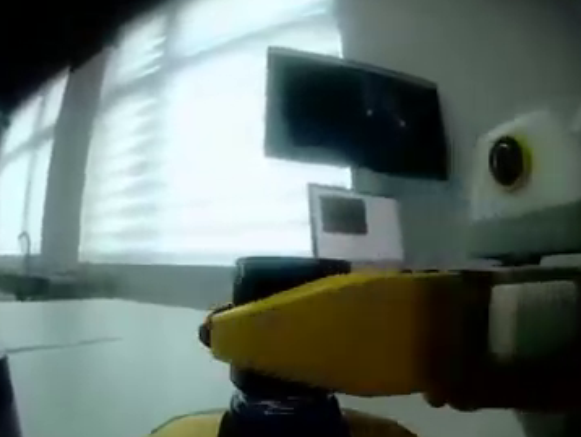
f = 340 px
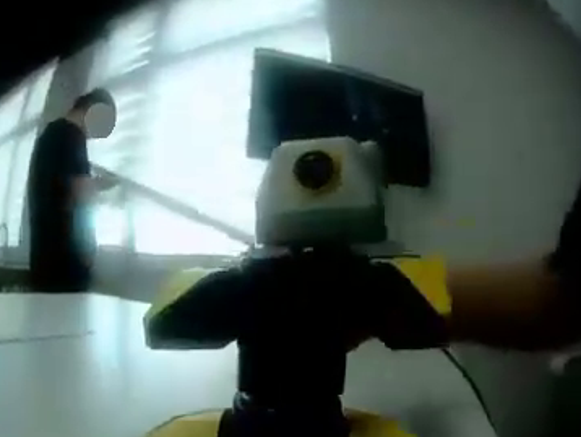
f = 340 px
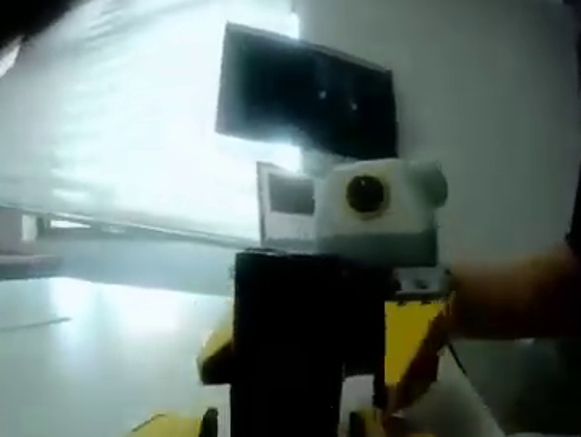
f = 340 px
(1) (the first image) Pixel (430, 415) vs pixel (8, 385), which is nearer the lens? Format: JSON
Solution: {"result": "pixel (8, 385)"}
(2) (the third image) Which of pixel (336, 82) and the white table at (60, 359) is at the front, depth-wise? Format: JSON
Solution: {"result": "white table at (60, 359)"}
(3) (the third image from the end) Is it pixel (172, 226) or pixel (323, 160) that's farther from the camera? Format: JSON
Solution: {"result": "pixel (172, 226)"}
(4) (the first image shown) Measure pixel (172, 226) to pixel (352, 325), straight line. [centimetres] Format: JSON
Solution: {"result_cm": 173.9}
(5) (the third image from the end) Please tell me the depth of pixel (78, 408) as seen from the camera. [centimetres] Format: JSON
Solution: {"result_cm": 22.9}
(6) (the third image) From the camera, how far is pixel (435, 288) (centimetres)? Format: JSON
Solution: {"result_cm": 16.3}
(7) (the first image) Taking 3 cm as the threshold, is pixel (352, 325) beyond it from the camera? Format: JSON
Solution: {"result": true}
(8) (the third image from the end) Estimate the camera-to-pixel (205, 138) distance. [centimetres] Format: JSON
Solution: {"result_cm": 172.0}
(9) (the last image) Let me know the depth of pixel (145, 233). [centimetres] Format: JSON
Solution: {"result_cm": 149.9}
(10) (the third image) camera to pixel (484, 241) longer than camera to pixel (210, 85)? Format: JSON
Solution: {"result": false}
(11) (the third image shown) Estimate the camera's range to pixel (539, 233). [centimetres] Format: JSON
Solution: {"result_cm": 108.6}
